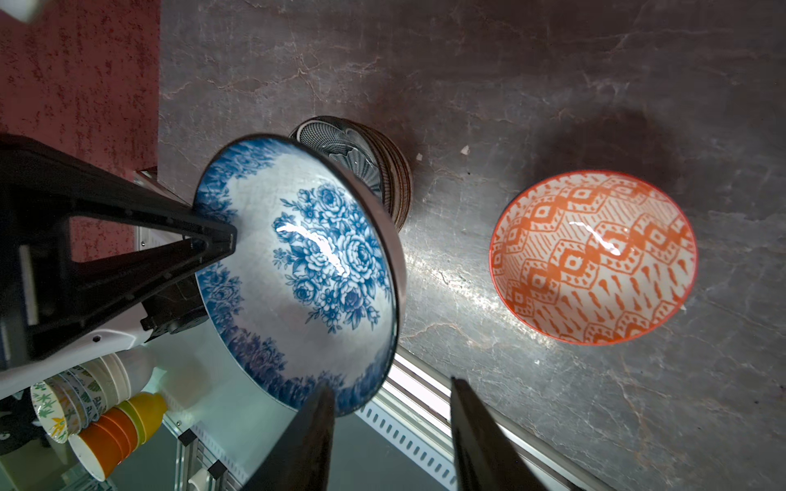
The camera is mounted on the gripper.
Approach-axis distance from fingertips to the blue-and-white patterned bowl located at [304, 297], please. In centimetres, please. 7.5 centimetres.
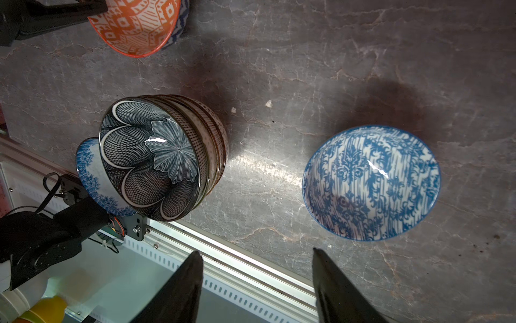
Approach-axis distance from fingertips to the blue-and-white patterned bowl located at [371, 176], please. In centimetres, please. 12.2 centimetres.
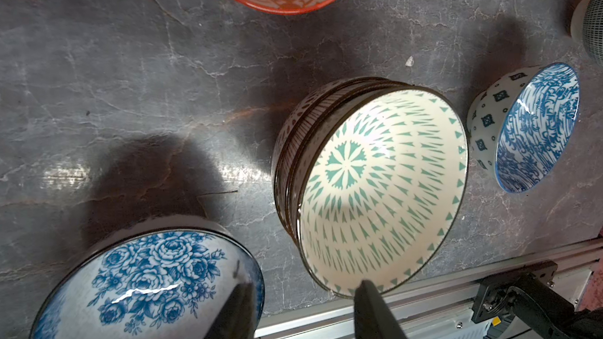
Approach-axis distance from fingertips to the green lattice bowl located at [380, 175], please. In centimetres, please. 11.7 centimetres.
